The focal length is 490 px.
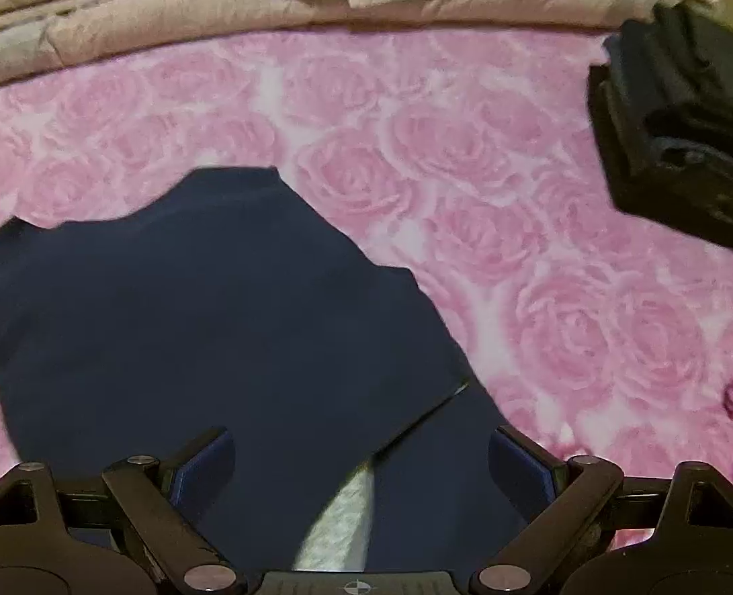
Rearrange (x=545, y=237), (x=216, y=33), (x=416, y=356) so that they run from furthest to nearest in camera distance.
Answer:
(x=216, y=33) > (x=545, y=237) > (x=416, y=356)

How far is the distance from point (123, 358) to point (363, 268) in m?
0.192

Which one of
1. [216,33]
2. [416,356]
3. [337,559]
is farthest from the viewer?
[216,33]

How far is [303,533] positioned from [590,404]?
230 millimetres

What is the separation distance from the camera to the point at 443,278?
397 millimetres

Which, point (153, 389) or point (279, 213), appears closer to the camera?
point (153, 389)

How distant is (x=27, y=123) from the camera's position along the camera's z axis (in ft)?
1.514

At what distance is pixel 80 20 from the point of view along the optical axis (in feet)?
1.586

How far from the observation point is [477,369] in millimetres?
357

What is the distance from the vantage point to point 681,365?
37.9cm

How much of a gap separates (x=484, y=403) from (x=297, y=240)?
0.190 meters

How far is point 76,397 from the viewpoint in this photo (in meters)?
0.307

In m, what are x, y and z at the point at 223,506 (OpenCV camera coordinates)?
(-0.089, 0.129, 0.284)

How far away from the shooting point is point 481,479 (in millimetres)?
311

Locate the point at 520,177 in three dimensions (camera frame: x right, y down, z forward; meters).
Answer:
(0.153, -0.120, 0.475)

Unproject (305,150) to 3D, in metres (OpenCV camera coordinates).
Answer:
(-0.057, -0.140, 0.462)

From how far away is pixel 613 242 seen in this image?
44.4cm

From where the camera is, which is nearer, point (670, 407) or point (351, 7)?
point (670, 407)

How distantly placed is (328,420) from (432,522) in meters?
0.095

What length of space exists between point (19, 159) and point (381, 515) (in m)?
0.498

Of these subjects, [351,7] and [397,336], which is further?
[351,7]

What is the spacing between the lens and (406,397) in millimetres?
335

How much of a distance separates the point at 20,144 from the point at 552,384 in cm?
58.2
